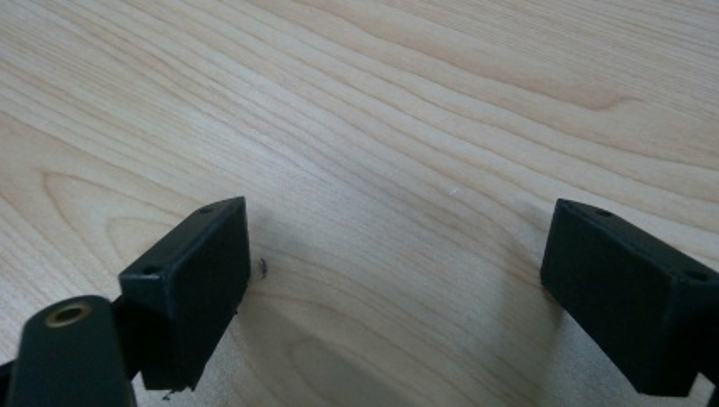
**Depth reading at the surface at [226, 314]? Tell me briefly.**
Somewhere near 8.4 cm.

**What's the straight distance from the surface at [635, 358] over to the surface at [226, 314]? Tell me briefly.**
About 8.1 cm apart.

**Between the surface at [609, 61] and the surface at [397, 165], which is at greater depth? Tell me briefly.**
The surface at [609, 61] is deeper.

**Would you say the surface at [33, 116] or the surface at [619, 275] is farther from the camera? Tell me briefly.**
I'd go with the surface at [33, 116].

